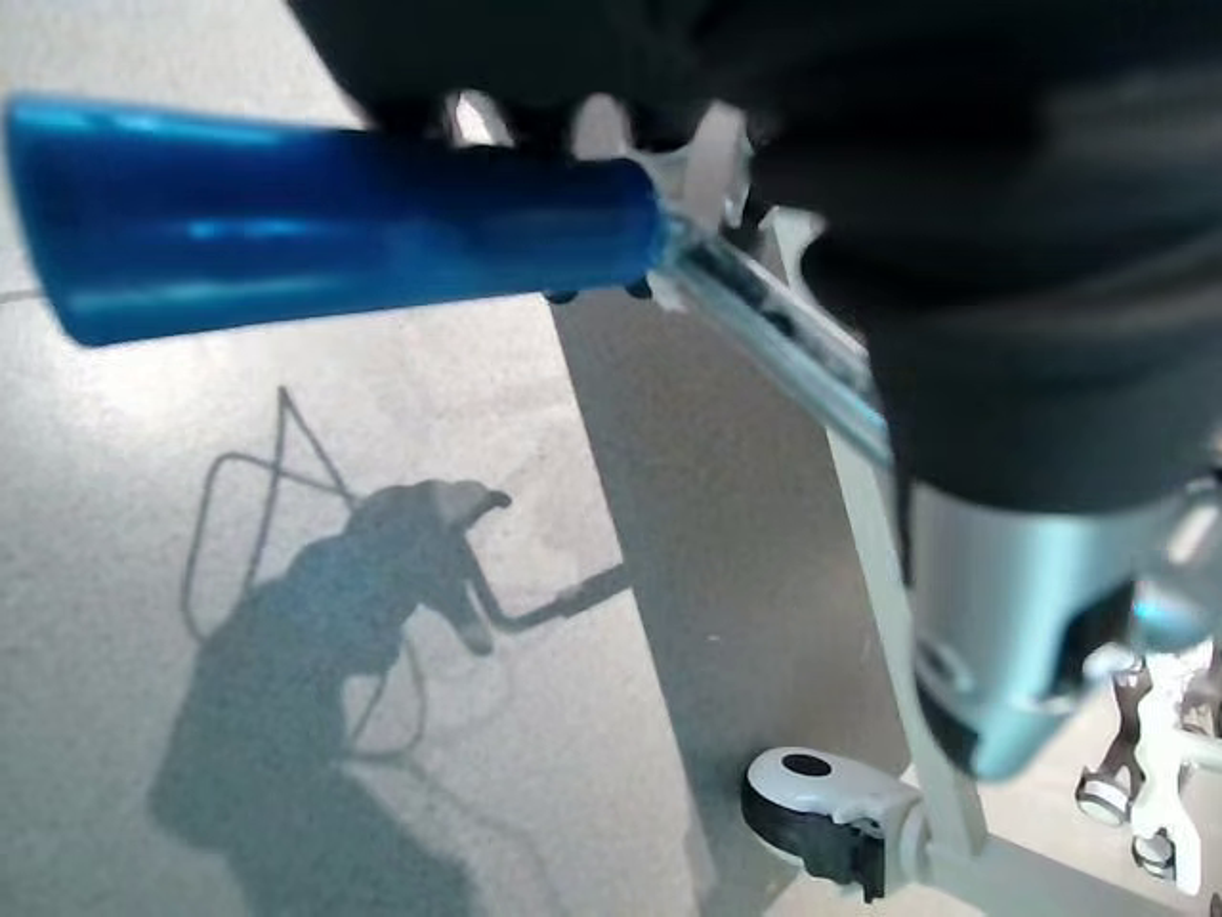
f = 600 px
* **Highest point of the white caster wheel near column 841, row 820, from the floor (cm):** 16
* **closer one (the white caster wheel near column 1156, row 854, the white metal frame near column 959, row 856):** white metal frame
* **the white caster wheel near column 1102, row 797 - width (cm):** 8
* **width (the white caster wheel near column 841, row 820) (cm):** 13
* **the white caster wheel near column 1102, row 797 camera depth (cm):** 91
